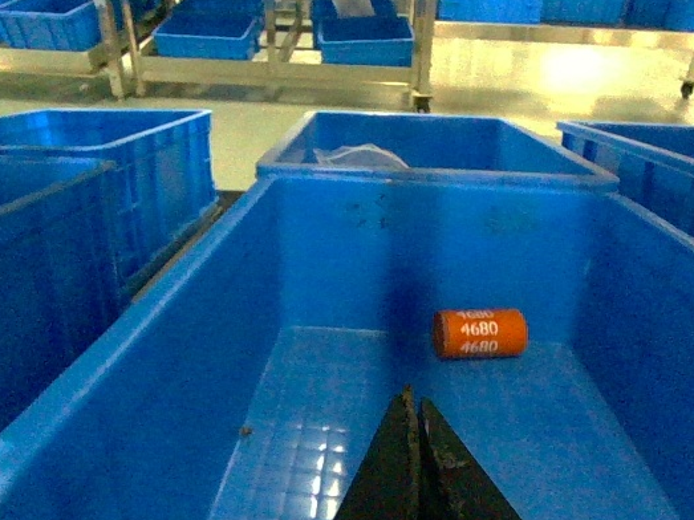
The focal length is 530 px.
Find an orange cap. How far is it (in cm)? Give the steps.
Position in the image: (482, 334)
Edges: (434, 334), (527, 334)
Span in the image = 527 - 434 = 93 px
Real span: about 8.6 cm
Depth = focal length * real span / span in the image = 530 * 8.6 / 93 = 49.0 cm
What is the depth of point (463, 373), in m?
0.47
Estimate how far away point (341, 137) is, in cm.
90.8
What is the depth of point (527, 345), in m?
0.51
